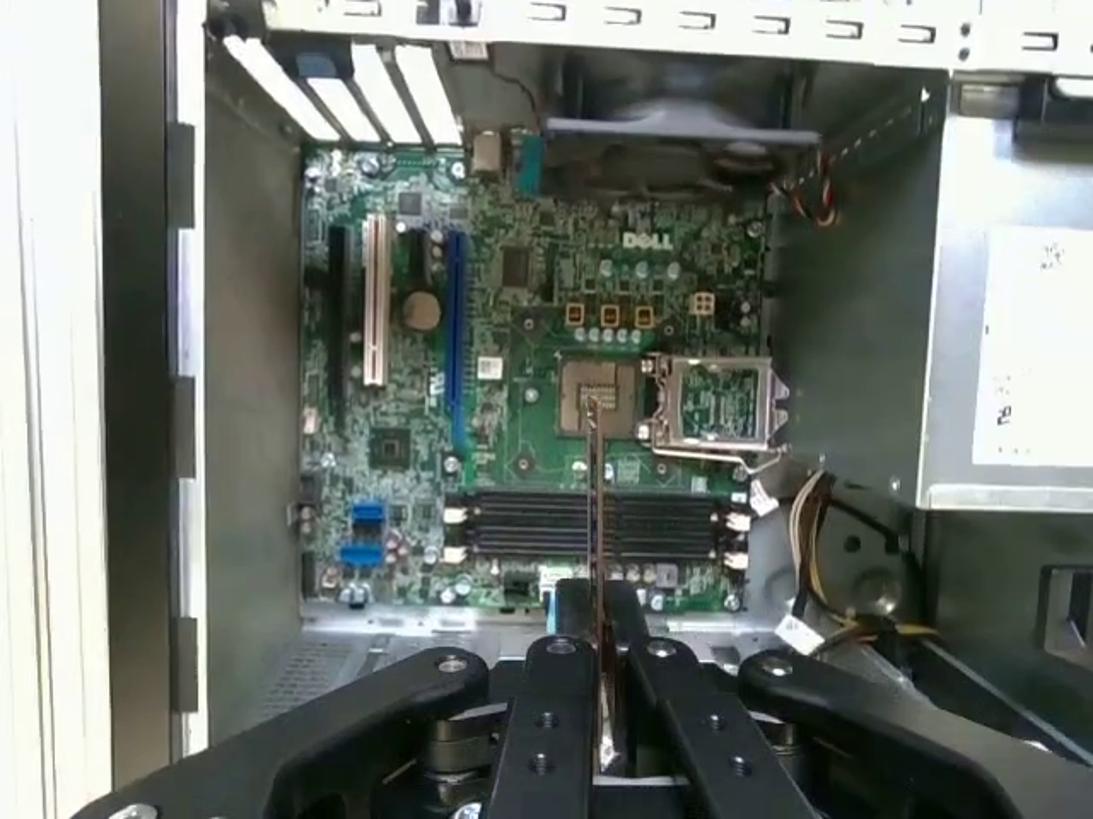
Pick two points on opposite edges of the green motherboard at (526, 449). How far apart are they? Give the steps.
Real size ≈ 22.3 cm
Edges: (522, 607), (535, 194)
Size in pixels = √((535 - 522)² + (607 - 194)²) = 413 px
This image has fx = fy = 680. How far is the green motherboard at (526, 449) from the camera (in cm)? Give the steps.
Distance = focal length × real size / size in pixels = 680 × 22.3 / 413 = 36.7 cm
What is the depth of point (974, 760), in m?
0.081
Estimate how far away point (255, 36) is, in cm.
21.1
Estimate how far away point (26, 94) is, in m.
0.355
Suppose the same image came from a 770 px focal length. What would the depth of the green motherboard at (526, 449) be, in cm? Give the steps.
Distance = focal length × real size / size in pixels = 770 × 22.3 / 413 = 41.6 cm
